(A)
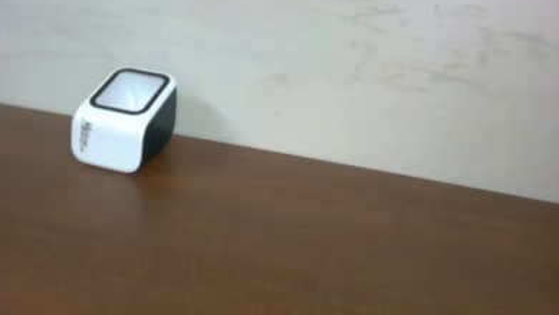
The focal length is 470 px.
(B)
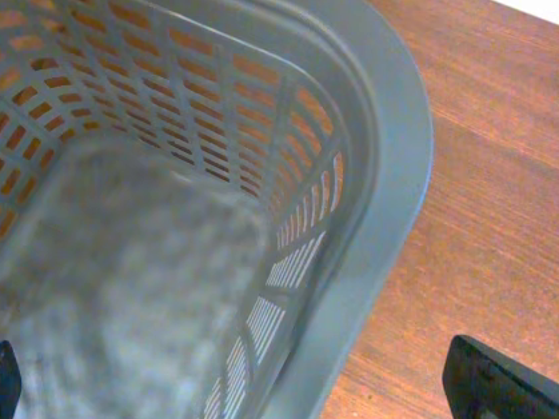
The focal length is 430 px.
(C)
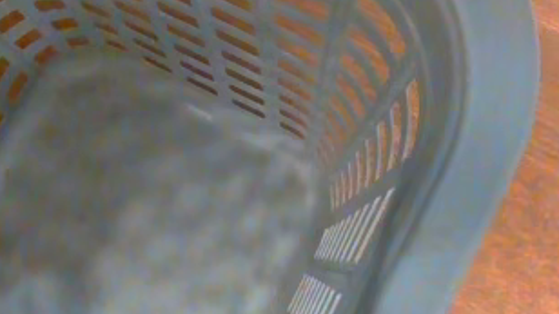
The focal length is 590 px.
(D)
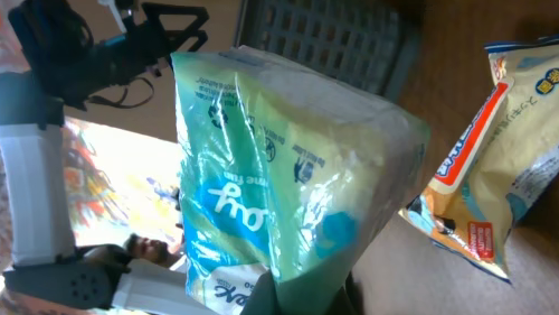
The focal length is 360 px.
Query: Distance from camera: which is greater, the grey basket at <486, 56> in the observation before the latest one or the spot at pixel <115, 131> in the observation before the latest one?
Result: The farther one is the spot at pixel <115, 131> in the observation before the latest one.
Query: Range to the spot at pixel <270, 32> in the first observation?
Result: Looks like 58.7 centimeters.
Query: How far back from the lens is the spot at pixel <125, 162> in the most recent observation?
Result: Around 261.9 centimeters.
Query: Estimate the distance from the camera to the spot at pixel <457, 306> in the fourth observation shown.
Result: Roughly 35.3 centimeters.
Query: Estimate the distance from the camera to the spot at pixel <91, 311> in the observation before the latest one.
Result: 39.1 centimeters, roughly.
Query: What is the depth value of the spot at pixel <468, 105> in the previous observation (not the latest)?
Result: I'd say 14.2 centimeters.
